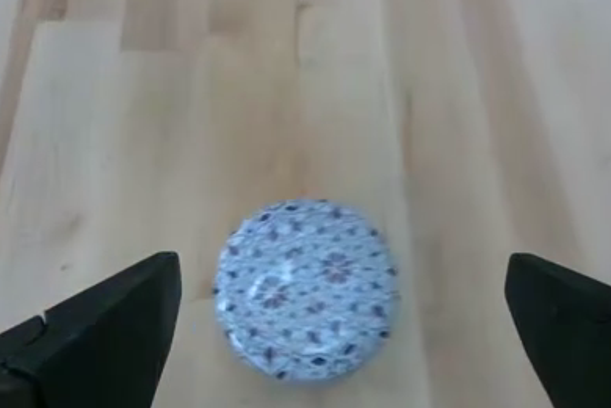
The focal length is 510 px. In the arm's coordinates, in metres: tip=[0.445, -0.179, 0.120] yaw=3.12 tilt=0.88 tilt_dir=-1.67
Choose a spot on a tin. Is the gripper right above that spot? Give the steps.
Tin: at (304, 287)
Where the gripper would land: (318, 336)
Error right in the picture ~ -0.004 m
Error up in the picture ~ 0.016 m
Picture right, in the arm's axes = (cos(yaw), sin(yaw)) = (cos(3.12), sin(3.12)) = (-1.000, 0.022)
Picture up, in the arm's axes = (-sin(yaw), cos(yaw)) = (-0.022, -1.000)
Move = error right * picture right + error up * picture up = -0.004 * (-1.000, 0.022) + 0.016 * (-0.022, -1.000) = (0.004, -0.016) m
Target = tip + move = (0.445, -0.179) + (0.004, -0.016) = (0.449, -0.195) m
Length of the move = sqrt(0.004**2 + (-0.016)**2) = 0.016 m
Lined up (within 0.02 m)? 0.016 < 0.02, so yes
